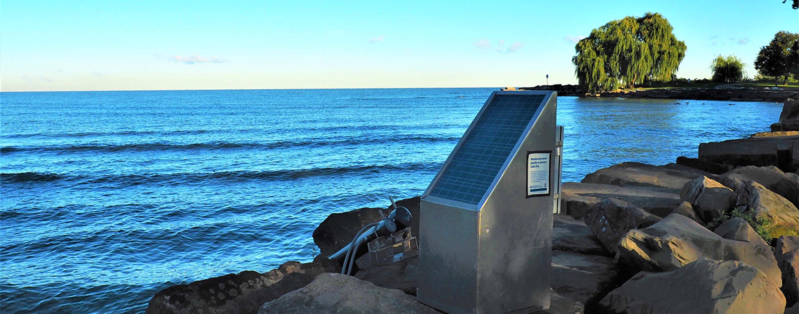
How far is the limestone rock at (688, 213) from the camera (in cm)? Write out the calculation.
Opposite edges: (672, 211), (704, 223)
Actual size: about 35.8 cm
Size in the image = sqrt((704 - 672)^2 + (223 - 211)^2) = 34 px
Focal length: about 560 px
Depth = focal length * actual size / size in the image = 560 * 35.8 / 34 = 589.6 cm
